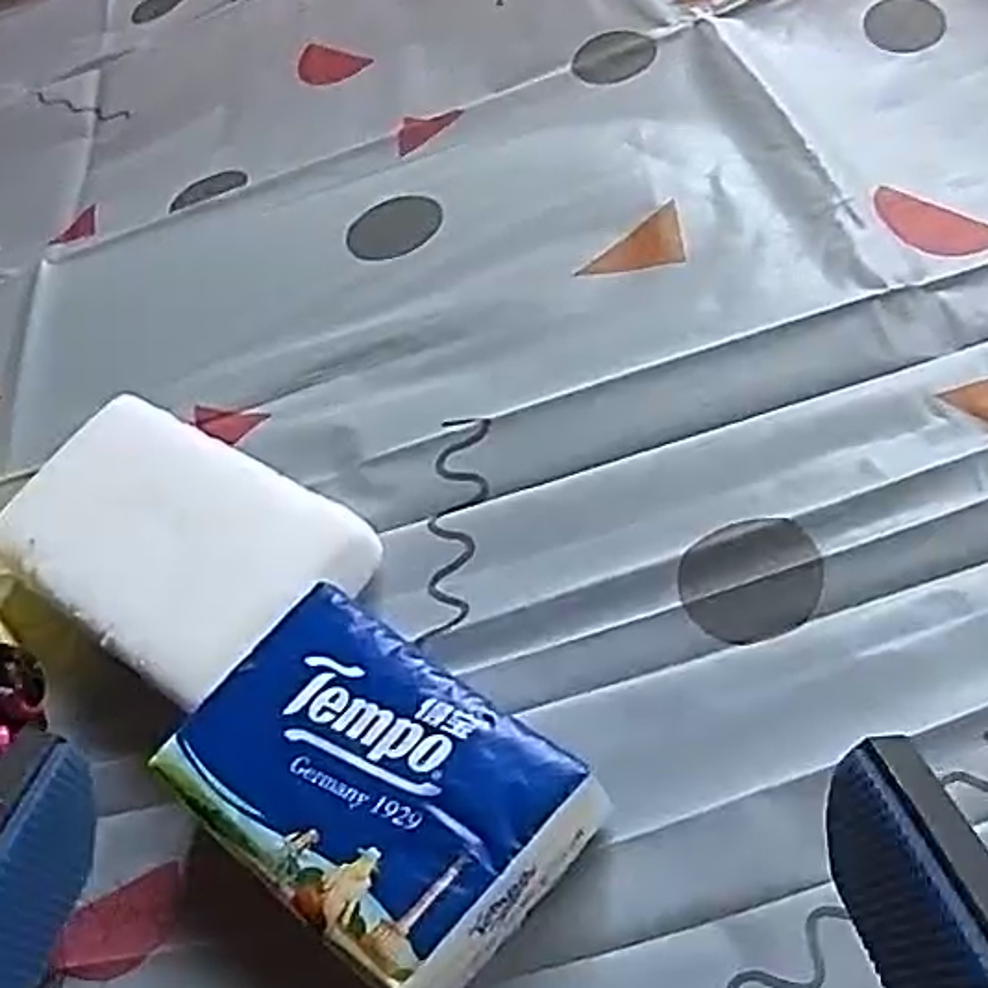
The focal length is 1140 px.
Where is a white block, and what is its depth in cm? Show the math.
Pixel: (172, 544)
Edge pixels: (102, 645), (255, 461)
Span in pixels = √((255 − 102)² + (645 − 461)²) = 239 px
Actual span ≈ 5.6 cm
Distance = focal length × actual span / span in pixels = 1140 × 5.6 / 239 = 26.7 cm
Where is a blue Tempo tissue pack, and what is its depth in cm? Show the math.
Pixel: (398, 811)
Edge pixels: (284, 900), (467, 686)
Span in pixels = √((467 − 284)² + (900 − 686)²) = 282 px
Actual span ≈ 5.1 cm
Distance = focal length × actual span / span in pixels = 1140 × 5.1 / 282 = 20.6 cm
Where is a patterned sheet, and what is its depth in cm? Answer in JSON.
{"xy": [852, 202], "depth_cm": 29.2}
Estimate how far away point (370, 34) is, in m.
0.437
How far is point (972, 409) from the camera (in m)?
0.239
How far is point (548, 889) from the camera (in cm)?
19.5
